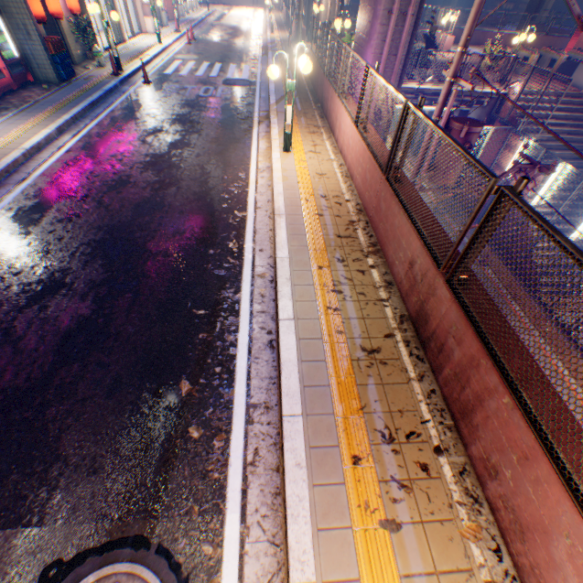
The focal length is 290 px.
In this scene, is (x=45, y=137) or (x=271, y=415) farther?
(x=45, y=137)

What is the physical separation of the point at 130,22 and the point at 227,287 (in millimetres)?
23665

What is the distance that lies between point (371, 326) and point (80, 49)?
18.8 meters

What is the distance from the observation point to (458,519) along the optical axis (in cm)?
279

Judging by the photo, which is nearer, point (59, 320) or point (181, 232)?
point (59, 320)

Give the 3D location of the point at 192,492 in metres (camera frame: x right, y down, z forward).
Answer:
(-1.01, 2.05, 2.98)

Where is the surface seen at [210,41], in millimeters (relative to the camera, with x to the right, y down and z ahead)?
(-5882, -18265, 21443)

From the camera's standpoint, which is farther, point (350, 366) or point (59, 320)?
point (59, 320)

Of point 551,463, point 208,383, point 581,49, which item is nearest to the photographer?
point 551,463

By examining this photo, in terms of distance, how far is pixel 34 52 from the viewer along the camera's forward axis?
10771 mm

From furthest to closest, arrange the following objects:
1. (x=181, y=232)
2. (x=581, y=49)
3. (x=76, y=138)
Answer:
(x=581, y=49), (x=76, y=138), (x=181, y=232)

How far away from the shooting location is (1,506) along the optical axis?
2819mm

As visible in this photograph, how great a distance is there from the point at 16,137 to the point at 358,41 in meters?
12.5

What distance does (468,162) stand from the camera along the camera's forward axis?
3.08 metres

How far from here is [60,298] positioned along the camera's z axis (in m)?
4.56

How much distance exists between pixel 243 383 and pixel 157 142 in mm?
8261

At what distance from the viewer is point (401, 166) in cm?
457

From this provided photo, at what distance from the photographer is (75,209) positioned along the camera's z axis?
245 inches

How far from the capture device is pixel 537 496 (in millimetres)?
2322

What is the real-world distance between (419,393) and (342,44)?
29.4 feet

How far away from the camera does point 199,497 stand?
2958 mm

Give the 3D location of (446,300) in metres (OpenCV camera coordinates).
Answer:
(1.85, 0.11, 3.50)

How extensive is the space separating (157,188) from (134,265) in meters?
2.72
